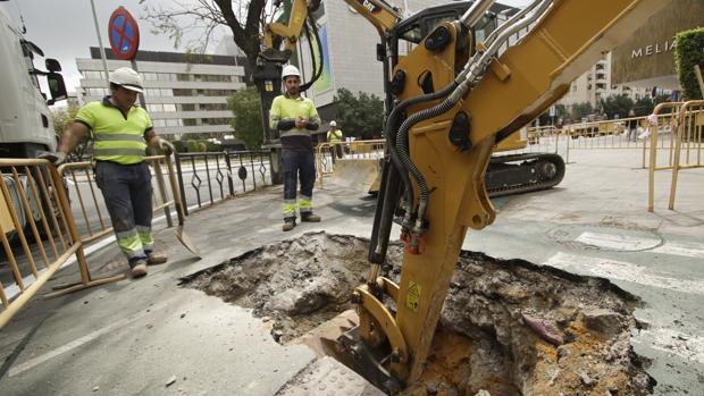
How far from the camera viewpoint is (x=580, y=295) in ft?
7.64

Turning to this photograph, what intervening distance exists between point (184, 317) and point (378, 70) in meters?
47.4

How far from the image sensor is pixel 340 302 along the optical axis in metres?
3.12

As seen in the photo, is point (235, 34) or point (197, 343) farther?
point (235, 34)

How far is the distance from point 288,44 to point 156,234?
3942mm

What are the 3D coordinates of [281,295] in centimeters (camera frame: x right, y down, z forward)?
(-59, 81, 288)

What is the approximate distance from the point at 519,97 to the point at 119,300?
3.23m

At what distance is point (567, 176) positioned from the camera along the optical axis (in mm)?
7629

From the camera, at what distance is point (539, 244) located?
10.6ft

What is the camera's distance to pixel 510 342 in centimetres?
221

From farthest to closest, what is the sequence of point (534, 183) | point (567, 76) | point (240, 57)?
point (240, 57), point (534, 183), point (567, 76)

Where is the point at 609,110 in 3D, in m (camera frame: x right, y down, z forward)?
(47.92, -16.29, 64.62)

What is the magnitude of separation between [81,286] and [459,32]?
148 inches

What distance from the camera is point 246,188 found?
9773 millimetres

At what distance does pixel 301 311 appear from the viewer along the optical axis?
2871 mm

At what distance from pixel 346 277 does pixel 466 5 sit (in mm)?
3886

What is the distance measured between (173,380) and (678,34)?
18.5m

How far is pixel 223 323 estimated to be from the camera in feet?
7.65

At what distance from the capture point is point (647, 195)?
498cm

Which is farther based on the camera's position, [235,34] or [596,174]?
[235,34]

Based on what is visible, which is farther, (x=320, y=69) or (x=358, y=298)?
(x=320, y=69)

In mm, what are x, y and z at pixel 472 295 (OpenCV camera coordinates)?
(903, 729, 2590)

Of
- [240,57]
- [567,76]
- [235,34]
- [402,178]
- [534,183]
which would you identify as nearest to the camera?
[567,76]
